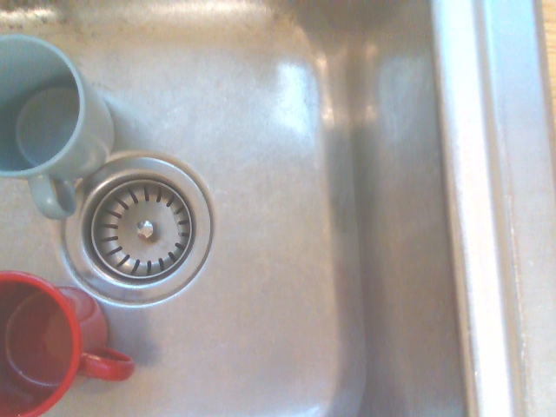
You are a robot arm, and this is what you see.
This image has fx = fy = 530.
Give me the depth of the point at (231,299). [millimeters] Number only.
260
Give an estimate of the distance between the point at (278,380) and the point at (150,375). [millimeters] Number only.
62
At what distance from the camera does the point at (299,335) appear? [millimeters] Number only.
262
